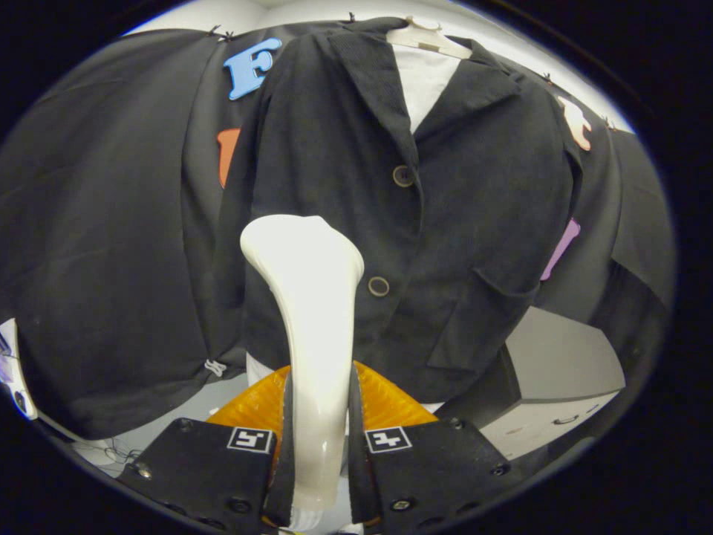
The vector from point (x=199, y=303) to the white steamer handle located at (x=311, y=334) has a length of 46.4 inches.
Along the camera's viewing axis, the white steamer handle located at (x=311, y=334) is 4.9 inches out.
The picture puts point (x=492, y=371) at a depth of 11.4 inches.
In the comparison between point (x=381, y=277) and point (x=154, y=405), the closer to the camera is point (x=381, y=277).
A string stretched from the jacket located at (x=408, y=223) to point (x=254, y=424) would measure 8.7 inches.
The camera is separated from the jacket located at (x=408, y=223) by 9.1 inches.
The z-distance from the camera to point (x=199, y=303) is 40.1 inches.
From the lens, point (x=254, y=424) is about 2.8 inches away.
